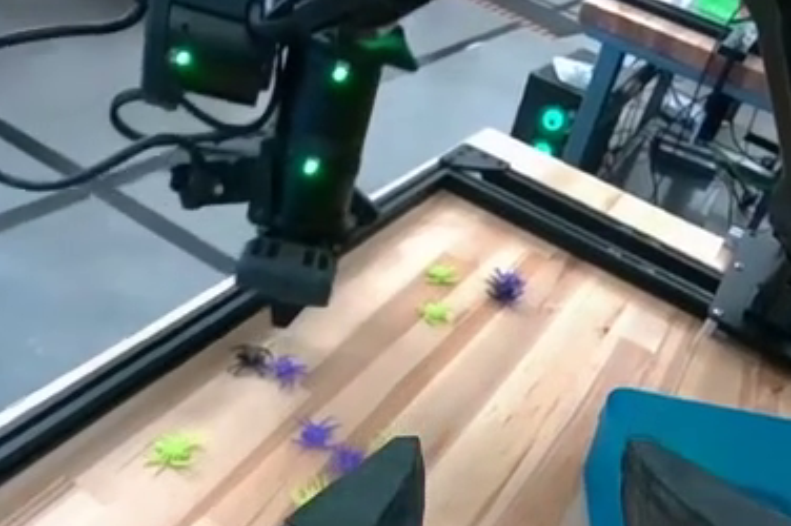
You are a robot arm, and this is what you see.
### Along the approach direction, how far is the black spider at pixel (255, 358) past the fingertips? (in metres) No need to be exact. Leave out the unit.
0.37

### How far the fingers are from the teal bin at pixel (783, 457)? (in metres) No need to be exact. Leave out the unit.
0.44

### what sideways move puts the gripper in line with the black spider at pixel (255, 358)? (in metres) No need to be exact.
left: 0.16

